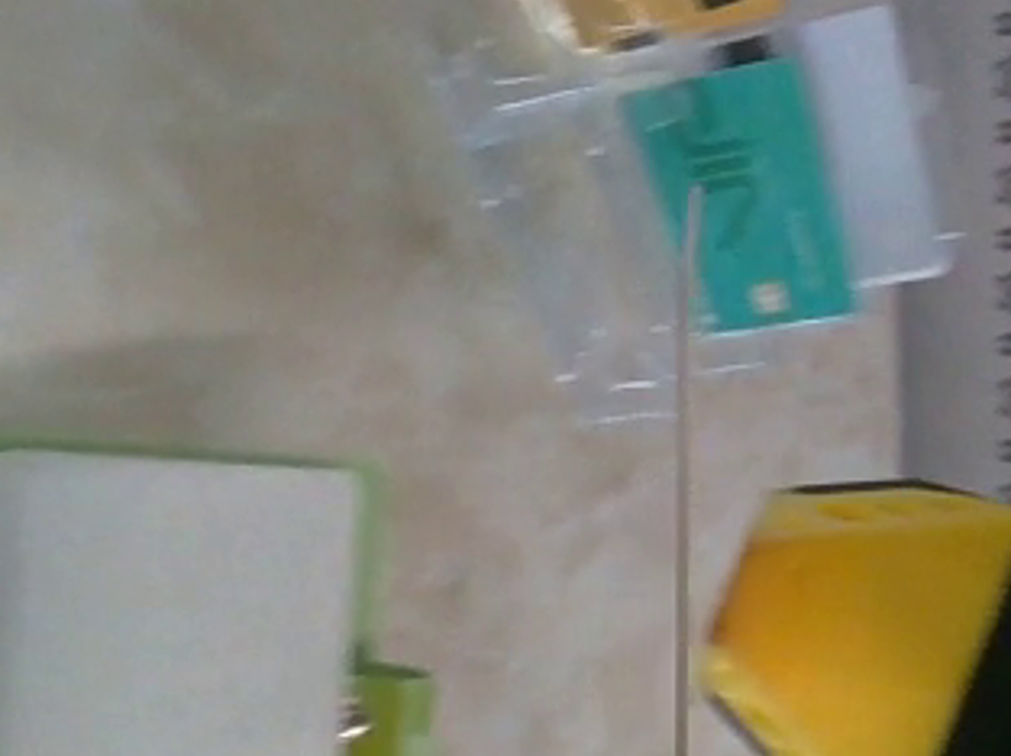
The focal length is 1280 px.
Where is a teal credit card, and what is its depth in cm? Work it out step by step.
Pixel: (734, 130)
Endpoints: (708, 75), (778, 324)
Size in pixels = √((778 - 708)² + (324 - 75)²) = 259 px
Actual size ≈ 8.1 cm
Depth = focal length · actual size / size in pixels = 1280 · 8.1 / 259 = 40.0 cm
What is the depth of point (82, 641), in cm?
21.5
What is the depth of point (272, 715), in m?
0.230
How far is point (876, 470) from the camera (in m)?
0.647
